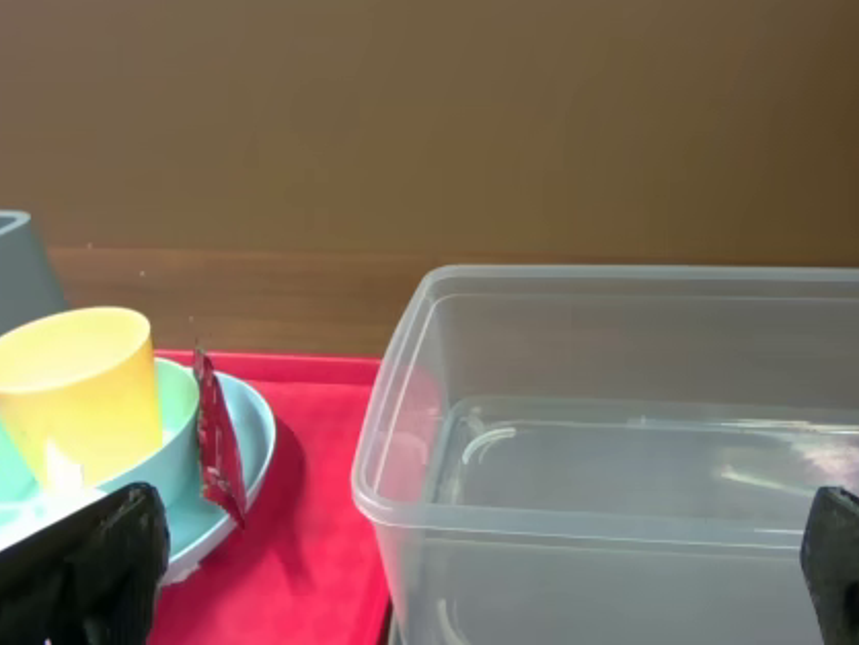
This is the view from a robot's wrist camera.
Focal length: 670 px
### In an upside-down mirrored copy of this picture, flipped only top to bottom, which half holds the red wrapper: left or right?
left

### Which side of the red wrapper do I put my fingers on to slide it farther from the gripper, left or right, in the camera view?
right

